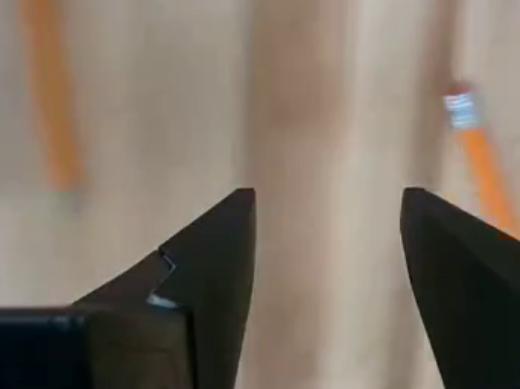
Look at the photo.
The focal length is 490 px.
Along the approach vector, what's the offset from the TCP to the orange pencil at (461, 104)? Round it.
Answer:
4 inches along the approach axis.
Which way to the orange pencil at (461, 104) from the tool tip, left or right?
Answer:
Right!
